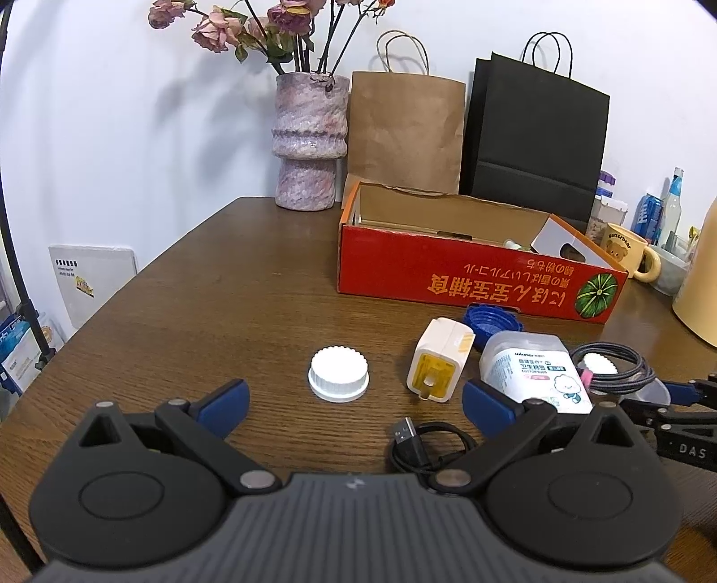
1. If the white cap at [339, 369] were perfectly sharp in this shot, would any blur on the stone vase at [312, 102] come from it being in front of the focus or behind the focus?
behind the focus
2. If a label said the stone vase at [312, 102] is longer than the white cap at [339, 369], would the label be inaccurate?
no
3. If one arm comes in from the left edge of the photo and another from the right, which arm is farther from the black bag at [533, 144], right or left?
left
